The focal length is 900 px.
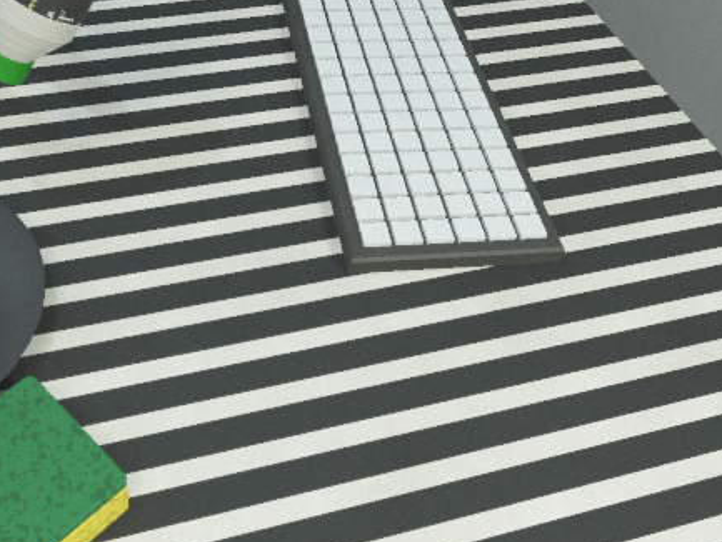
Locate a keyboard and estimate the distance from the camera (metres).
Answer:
(402, 109), 0.600 metres

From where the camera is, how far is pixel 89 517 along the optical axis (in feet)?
1.274

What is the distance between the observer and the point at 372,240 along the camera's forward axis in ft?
1.717

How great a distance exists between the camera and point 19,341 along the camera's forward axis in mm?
440

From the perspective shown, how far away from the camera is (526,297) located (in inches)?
21.17
